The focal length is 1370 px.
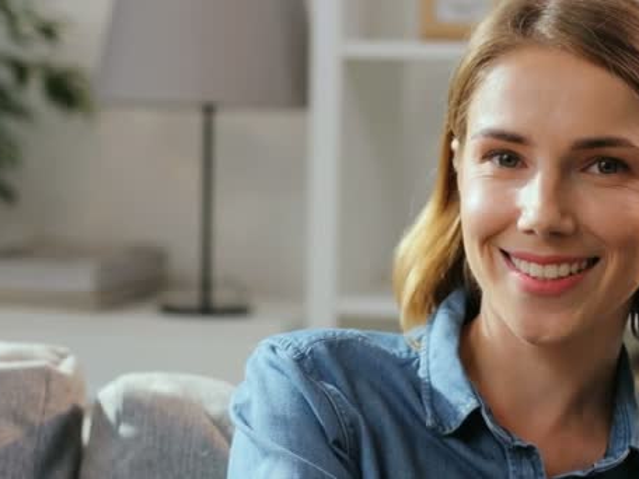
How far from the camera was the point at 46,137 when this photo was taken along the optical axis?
3002 mm

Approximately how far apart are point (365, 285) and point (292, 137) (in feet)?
1.37

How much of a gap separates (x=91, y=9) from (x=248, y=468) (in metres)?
1.99

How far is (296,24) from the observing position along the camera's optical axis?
2.60 metres

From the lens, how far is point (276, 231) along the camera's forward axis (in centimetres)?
293

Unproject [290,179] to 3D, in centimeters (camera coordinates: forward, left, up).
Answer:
(290, 6, 13)

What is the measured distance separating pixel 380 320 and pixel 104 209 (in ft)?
2.40

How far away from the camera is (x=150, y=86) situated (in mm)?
2549

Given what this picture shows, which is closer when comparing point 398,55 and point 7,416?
point 7,416

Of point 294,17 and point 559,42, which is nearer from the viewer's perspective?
point 559,42

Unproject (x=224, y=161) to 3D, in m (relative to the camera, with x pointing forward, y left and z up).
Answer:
(2.92, 0.20, 0.17)

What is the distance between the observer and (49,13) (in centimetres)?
296

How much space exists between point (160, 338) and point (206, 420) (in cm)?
115

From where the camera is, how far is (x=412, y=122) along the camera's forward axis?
2834 millimetres

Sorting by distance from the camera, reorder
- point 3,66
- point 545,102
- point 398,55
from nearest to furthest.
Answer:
1. point 545,102
2. point 398,55
3. point 3,66

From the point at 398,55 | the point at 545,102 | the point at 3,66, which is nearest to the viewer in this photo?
the point at 545,102

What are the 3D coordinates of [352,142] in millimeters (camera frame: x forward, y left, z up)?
(2507, -60, 178)

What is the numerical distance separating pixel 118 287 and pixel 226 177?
360 millimetres

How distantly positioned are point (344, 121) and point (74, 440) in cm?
118

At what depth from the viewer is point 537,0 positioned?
4.06ft

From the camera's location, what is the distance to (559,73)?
1149mm

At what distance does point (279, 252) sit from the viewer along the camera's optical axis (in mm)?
2939
